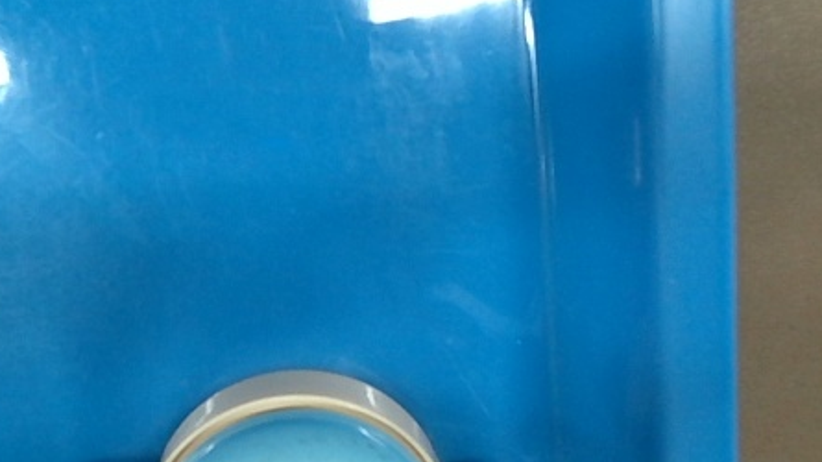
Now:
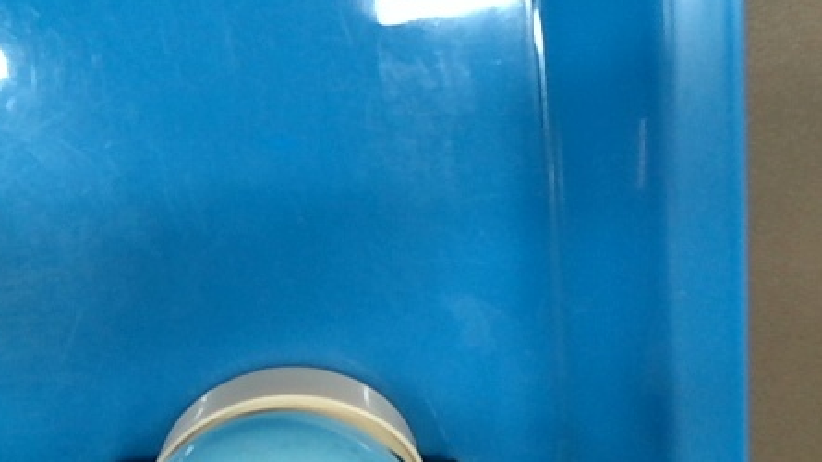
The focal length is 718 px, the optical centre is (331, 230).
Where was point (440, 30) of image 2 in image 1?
[431, 21]
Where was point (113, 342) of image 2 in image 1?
[106, 334]
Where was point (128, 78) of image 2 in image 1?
[119, 69]
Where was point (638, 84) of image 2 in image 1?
[627, 73]
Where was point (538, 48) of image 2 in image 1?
[529, 39]
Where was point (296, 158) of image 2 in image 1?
[288, 149]
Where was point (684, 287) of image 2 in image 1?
[674, 276]
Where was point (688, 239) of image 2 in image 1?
[677, 228]
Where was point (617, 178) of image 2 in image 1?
[608, 168]
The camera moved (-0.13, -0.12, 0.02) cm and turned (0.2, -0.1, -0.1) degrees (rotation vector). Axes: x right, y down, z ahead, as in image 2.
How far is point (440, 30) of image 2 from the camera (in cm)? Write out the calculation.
In image 1: (431, 21)
Lens distortion: small
With the camera's turn undone = (431, 21) rotated by (-0.2, 0.1, 0.1) degrees = (433, 24)
Disparity in x = 433 - 440 = -7 px, too small to triangulate
Estimated depth ≈ 13.8 cm
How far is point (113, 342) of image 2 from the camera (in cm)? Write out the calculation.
In image 1: (106, 334)
Lens distortion: small
With the camera's turn undone = (106, 334) rotated by (-0.2, 0.1, 0.1) degrees = (107, 336)
Disparity in x = 107 - 113 = -6 px, too small to triangulate
Estimated depth ≈ 14.8 cm
